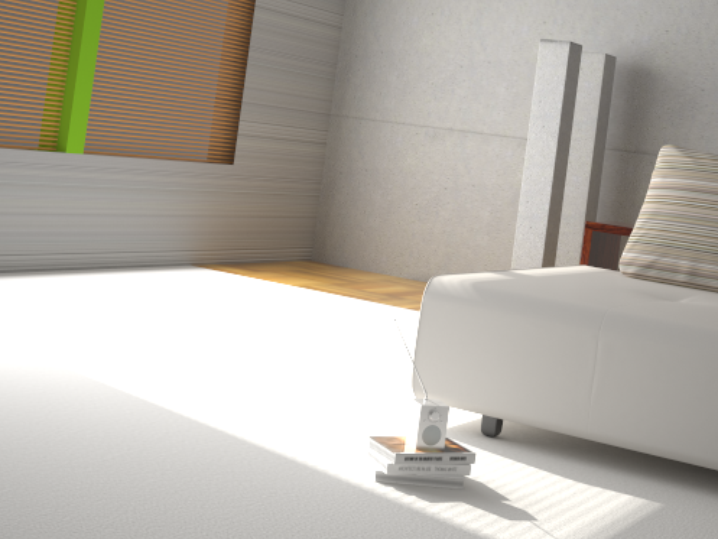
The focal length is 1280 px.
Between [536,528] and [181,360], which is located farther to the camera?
[181,360]

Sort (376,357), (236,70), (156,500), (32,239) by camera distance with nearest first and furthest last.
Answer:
1. (156,500)
2. (376,357)
3. (32,239)
4. (236,70)

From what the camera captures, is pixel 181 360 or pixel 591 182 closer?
pixel 181 360

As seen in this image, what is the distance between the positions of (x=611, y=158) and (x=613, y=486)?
15.0ft

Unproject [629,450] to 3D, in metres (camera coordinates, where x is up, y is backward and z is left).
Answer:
(-0.64, -4.57, -0.96)

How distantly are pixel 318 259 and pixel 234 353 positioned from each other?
404 centimetres

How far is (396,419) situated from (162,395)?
82 centimetres

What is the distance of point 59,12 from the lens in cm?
732

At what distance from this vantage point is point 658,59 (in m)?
8.14

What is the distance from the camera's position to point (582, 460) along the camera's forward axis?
14.3ft

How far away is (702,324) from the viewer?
4118 mm

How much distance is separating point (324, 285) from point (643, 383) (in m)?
4.25

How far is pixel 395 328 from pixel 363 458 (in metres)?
2.73

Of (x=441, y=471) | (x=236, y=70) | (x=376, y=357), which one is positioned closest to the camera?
(x=441, y=471)

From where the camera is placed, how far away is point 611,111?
8.32 metres

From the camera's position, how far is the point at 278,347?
580 centimetres

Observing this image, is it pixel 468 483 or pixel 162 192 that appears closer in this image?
pixel 468 483

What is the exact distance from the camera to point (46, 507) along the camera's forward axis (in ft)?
10.7

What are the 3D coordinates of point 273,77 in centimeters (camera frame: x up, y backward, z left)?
(132, -880, 59)

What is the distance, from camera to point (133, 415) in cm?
427

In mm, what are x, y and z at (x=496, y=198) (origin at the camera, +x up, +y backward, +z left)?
(484, -8780, -945)

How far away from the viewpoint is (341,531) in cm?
332

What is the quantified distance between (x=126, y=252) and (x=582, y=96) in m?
2.99
